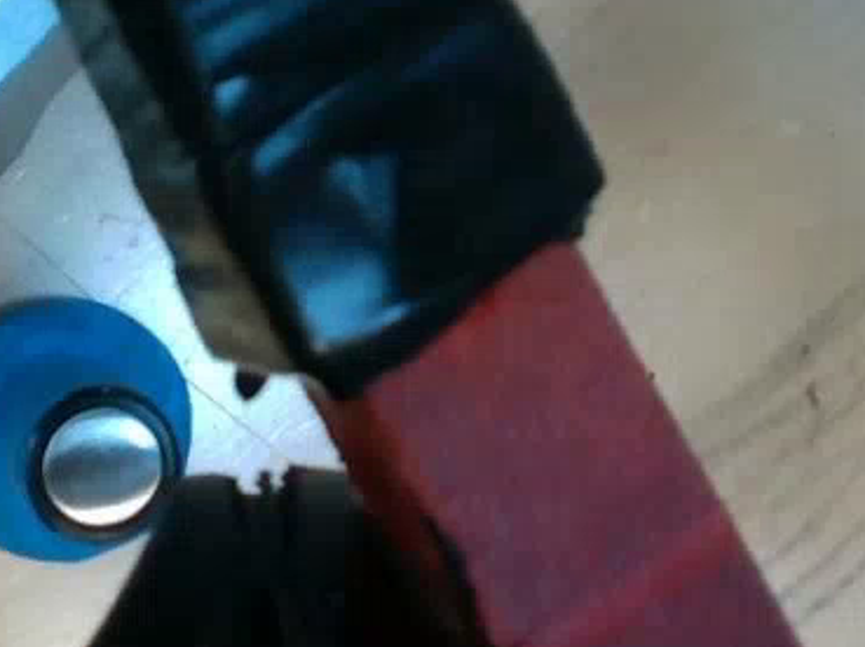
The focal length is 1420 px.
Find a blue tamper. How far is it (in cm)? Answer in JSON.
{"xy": [55, 437], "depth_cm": 20.8}
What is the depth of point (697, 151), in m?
0.31
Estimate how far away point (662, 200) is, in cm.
30.8
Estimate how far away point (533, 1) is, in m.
0.30
